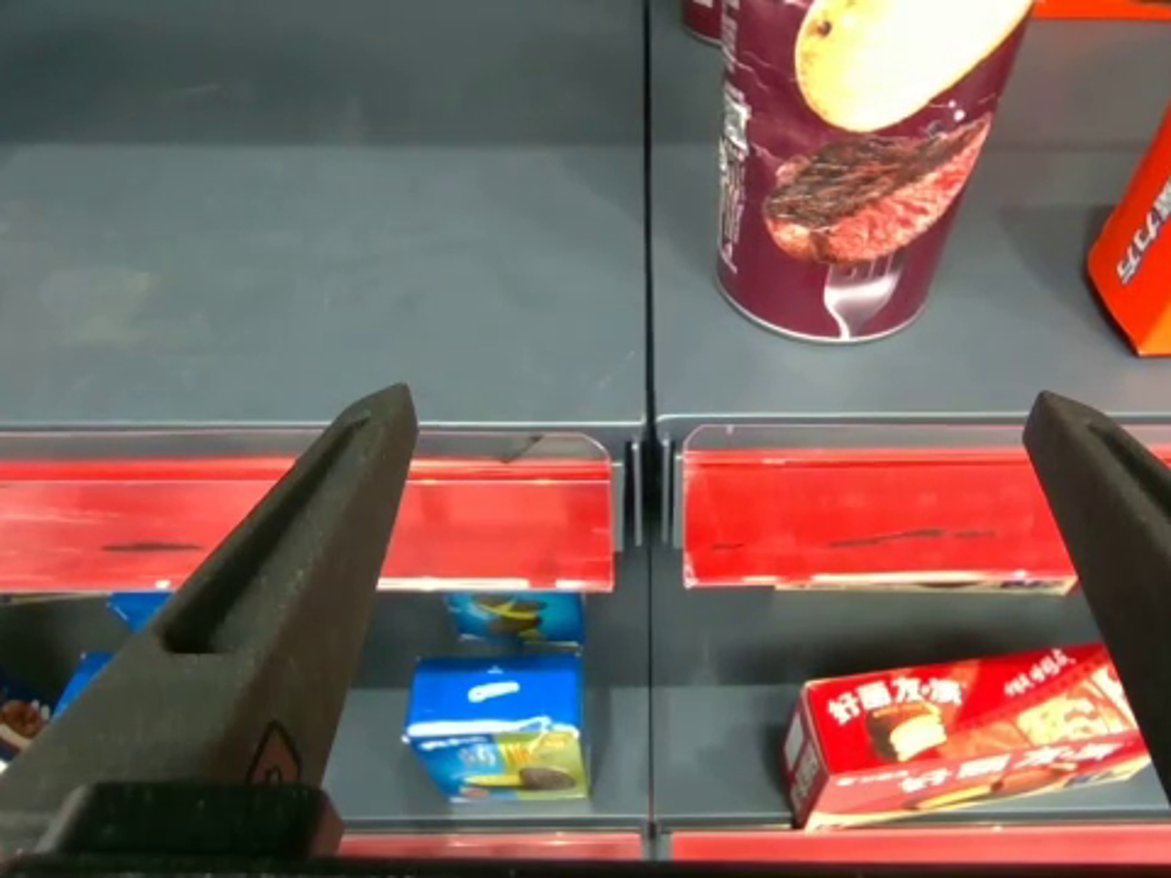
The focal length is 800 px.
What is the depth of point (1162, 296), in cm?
21.5
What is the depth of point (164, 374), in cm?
22.7
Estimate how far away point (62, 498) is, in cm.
21.3
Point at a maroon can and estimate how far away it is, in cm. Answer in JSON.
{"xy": [864, 76], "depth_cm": 17.4}
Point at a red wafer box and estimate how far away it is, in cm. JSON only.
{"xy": [984, 730], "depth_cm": 46.1}
